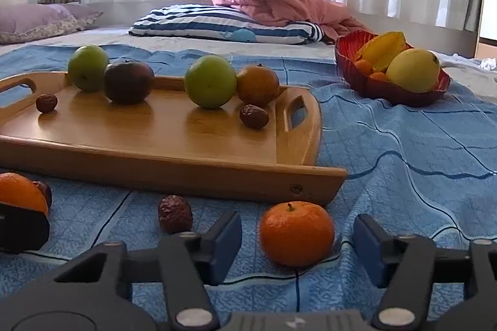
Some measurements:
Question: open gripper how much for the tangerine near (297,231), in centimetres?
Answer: 3.6 cm.

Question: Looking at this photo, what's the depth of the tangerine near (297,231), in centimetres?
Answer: 15.6 cm.

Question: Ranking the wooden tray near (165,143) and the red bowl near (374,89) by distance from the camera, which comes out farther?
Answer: The red bowl.

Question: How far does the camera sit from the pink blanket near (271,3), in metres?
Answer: 1.192 m.

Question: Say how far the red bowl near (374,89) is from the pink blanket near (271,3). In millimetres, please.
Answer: 797 mm.

